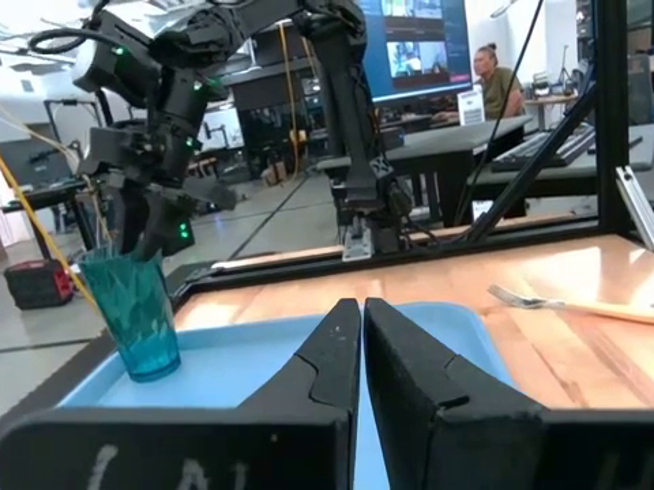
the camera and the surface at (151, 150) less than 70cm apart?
yes
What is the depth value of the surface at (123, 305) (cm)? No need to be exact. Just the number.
49
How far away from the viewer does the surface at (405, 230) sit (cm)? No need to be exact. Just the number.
79
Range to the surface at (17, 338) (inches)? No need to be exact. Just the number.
125
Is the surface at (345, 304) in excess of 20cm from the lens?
no
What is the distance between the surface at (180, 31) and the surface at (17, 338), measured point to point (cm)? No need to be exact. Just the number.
356
